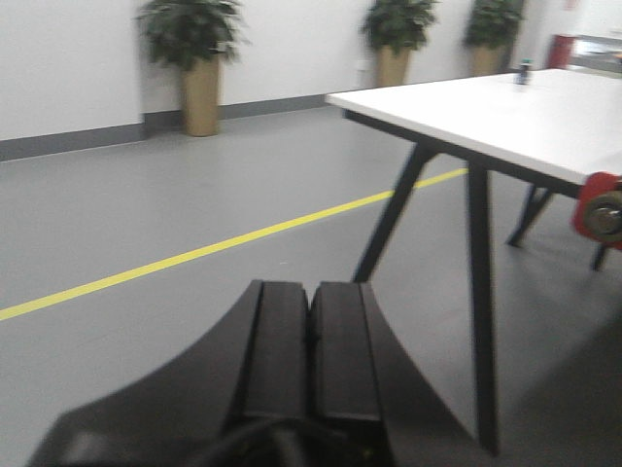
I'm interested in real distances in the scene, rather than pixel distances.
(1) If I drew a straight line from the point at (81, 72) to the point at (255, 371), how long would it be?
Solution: 2.97 meters
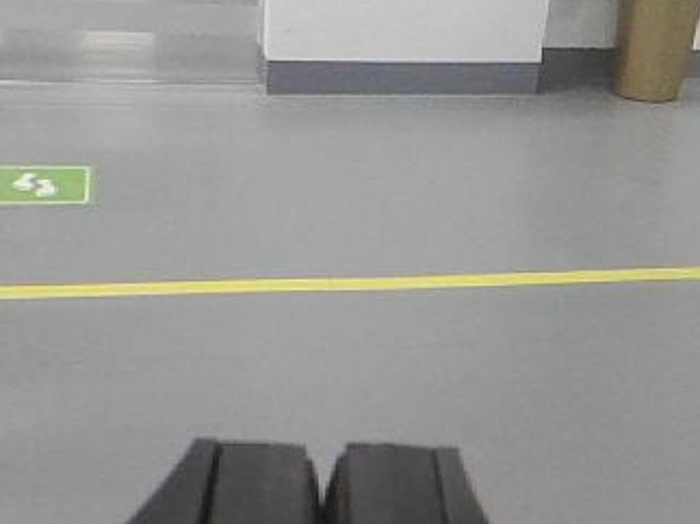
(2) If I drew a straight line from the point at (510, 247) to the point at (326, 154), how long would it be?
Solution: 0.77 meters
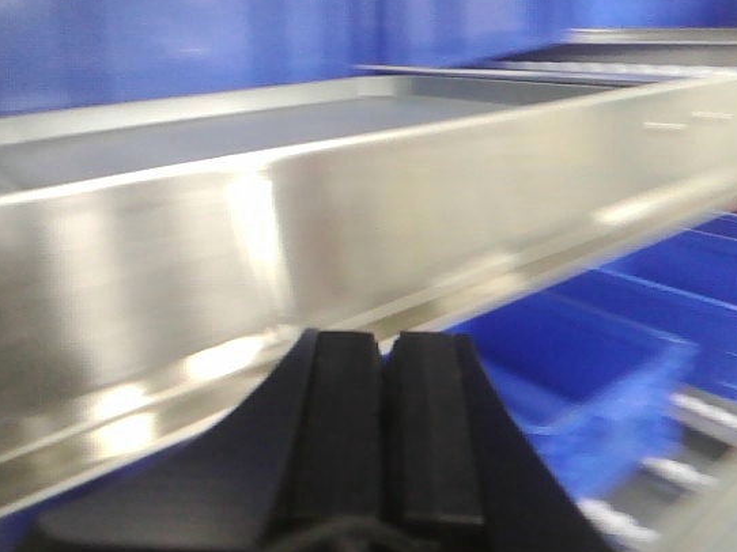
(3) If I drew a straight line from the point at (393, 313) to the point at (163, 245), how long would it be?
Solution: 0.11 meters
